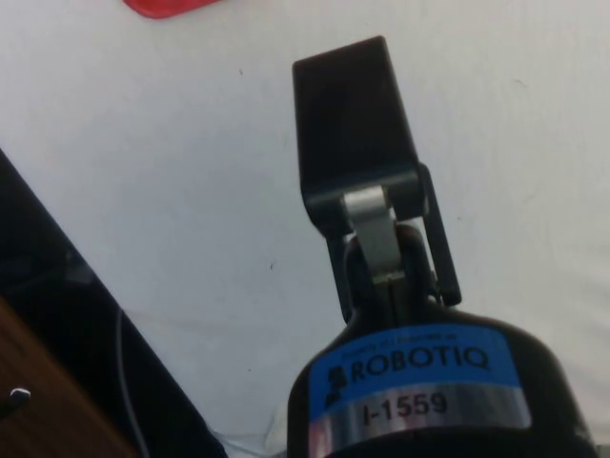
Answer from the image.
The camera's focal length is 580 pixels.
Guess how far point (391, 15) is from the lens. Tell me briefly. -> Close to 508 mm.
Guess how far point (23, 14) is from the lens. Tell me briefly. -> Close to 537 mm.
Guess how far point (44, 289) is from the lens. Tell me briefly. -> Close to 1861 mm.
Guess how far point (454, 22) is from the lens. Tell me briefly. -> Close to 507 mm.
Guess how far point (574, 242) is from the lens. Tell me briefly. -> Close to 644 mm.
